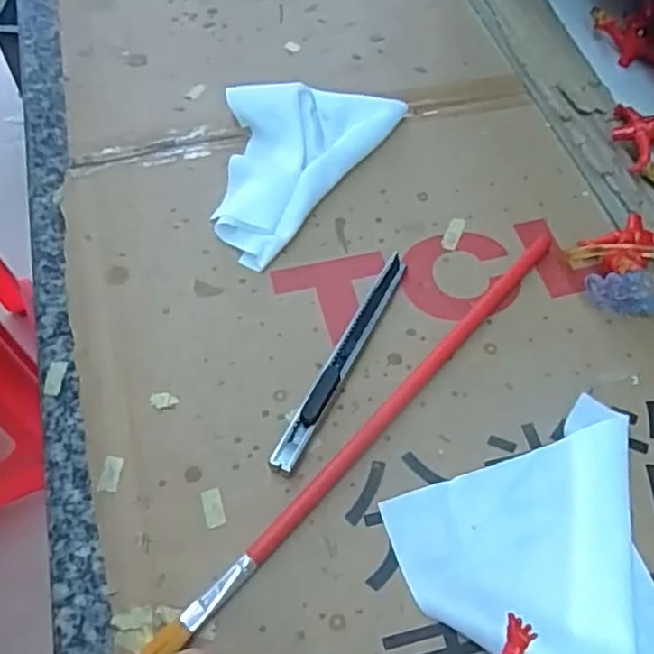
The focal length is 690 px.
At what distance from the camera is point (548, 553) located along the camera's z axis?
26.1cm

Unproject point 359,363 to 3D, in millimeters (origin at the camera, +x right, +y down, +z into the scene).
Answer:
(15, 17, 314)

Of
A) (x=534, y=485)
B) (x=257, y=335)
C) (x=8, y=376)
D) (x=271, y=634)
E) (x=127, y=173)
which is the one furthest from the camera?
(x=8, y=376)

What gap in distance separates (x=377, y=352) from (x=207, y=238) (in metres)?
0.108

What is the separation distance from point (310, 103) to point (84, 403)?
0.674 feet

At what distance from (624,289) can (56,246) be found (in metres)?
0.285

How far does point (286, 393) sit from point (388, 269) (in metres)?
0.083

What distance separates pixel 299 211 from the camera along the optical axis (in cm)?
35.9

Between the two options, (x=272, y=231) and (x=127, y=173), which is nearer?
(x=272, y=231)

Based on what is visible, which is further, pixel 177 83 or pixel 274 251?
pixel 177 83

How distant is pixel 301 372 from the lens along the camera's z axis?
31.5 cm

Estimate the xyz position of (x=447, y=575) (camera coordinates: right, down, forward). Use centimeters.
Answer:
(4.6, 9.5, 25.9)

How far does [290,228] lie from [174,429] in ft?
0.388

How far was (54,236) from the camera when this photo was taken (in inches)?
14.85

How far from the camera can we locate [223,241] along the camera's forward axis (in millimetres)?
354

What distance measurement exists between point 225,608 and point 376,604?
57 millimetres

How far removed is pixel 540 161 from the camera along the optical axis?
0.396 m

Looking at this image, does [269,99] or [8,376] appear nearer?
[269,99]

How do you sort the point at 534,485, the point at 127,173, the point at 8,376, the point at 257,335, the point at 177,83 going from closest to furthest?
the point at 534,485
the point at 257,335
the point at 127,173
the point at 177,83
the point at 8,376

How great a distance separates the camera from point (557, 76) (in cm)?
41.2

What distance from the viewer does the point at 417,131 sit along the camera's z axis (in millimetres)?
406

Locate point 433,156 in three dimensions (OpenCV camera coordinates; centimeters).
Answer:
(6.0, -9.4, 39.3)

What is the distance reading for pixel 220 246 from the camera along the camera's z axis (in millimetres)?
353
